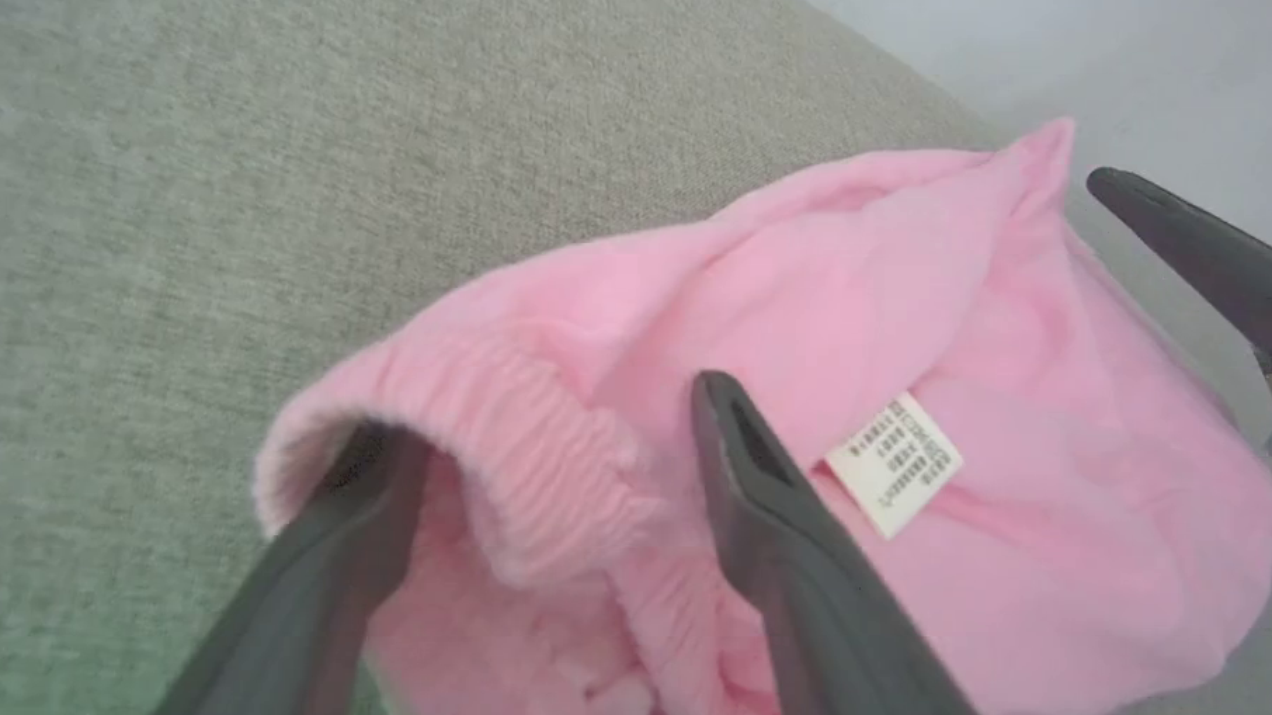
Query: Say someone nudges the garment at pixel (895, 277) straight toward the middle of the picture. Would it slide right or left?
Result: left
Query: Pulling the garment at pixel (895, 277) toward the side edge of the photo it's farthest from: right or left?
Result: left
